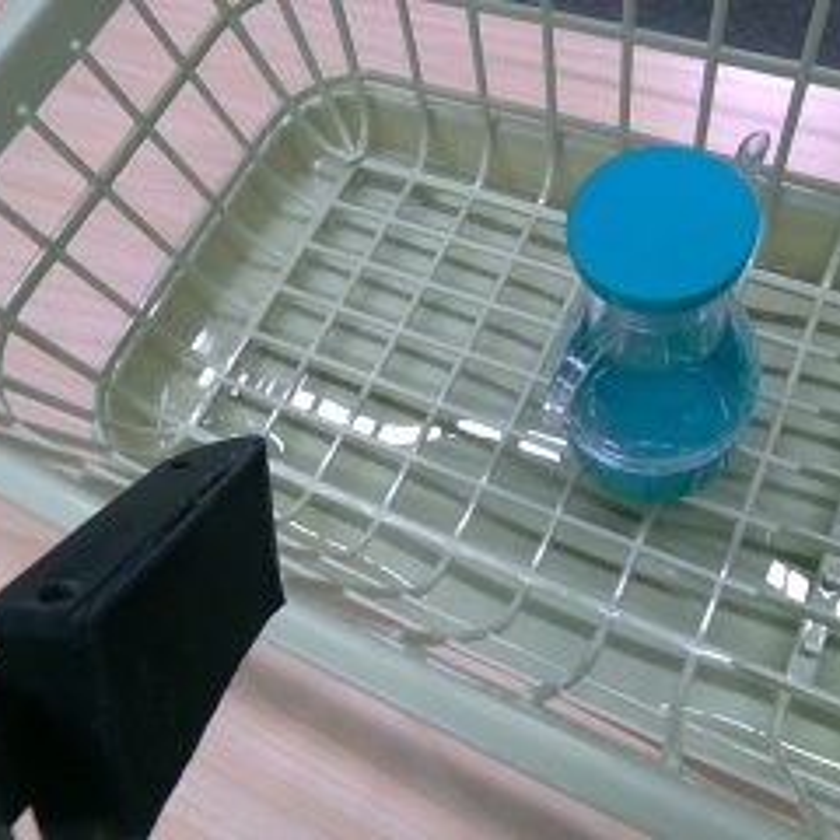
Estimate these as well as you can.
Prompt: depth from camera for the pale green plastic basket
Roughly is fine.
Response: That's 30 centimetres.

Prompt: Teleop here, how wide is the blue lid so I can set the jaws? Roughly is fine.
Response: I'd put it at 4 centimetres.

Prompt: When you look at this picture and think about how far things are from the camera, which would you say is nearer, the jug or the blue lid?
Response: Closer: the blue lid

